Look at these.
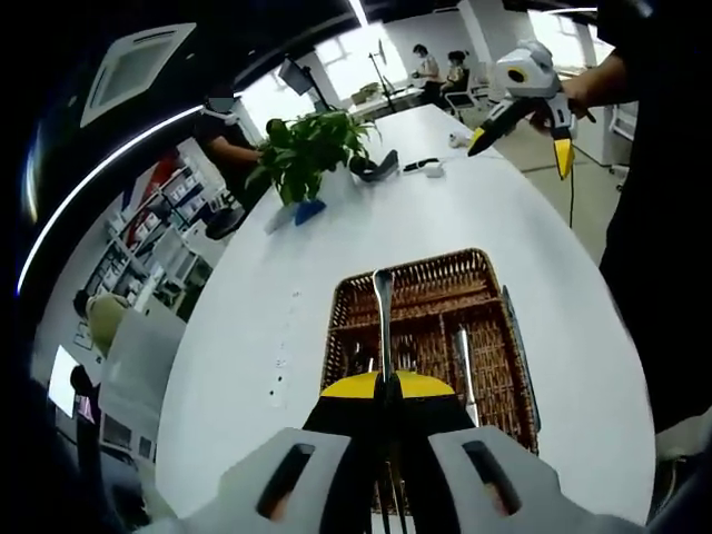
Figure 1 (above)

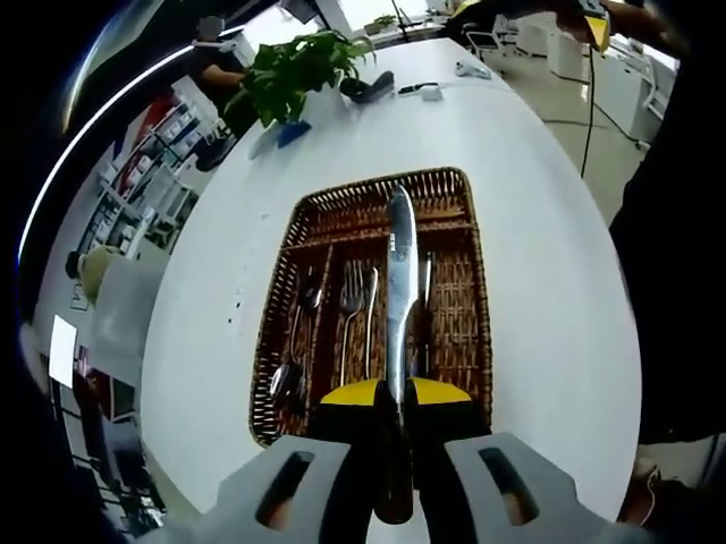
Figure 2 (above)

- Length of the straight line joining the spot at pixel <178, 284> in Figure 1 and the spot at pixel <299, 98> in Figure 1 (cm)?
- about 435 centimeters
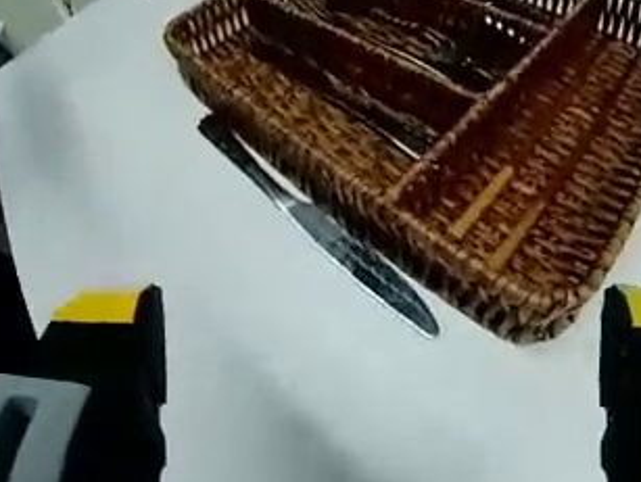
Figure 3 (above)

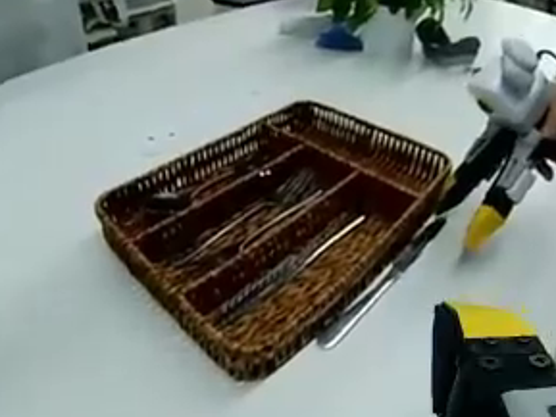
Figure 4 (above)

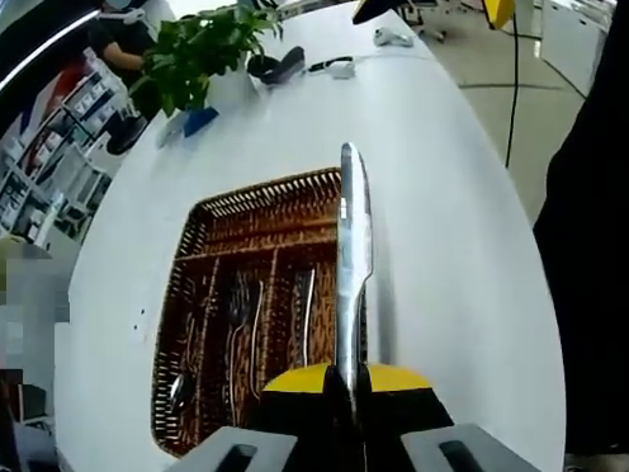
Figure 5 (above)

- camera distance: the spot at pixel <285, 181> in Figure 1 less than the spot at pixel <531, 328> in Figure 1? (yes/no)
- no
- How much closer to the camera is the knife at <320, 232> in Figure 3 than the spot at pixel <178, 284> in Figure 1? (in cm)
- 155 centimeters
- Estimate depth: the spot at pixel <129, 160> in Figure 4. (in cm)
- about 55 centimeters
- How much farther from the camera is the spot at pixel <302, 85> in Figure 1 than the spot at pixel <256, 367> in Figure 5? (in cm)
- 115 centimeters
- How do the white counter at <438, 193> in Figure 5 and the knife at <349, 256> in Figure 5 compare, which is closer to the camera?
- the knife
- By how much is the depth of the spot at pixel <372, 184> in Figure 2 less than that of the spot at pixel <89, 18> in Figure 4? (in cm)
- 240 centimeters
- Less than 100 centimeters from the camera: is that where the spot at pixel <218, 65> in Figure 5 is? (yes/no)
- yes
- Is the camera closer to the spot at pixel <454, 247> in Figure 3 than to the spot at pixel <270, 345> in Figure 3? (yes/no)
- yes
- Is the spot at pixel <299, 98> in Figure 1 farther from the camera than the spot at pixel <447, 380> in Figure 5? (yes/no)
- yes
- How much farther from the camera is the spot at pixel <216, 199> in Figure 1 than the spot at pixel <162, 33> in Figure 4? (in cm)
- 264 centimeters
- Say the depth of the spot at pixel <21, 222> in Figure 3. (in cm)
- about 31 centimeters
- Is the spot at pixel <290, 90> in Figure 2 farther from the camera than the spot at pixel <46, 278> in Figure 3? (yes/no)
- yes
